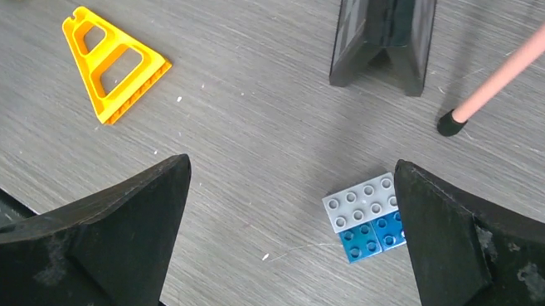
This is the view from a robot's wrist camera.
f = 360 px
Q1. Suppose a check flags an error unless the blue brick near (x=359, y=240) sits left of the gripper from the camera's view. Would the check pass?
A1. No

Q2. If the yellow block near (x=112, y=104) started tipping sideways toward the blue brick near (x=359, y=240), which side of the yellow block near (x=112, y=104), left or right as the camera sees it, would need a brace?
A2. Right

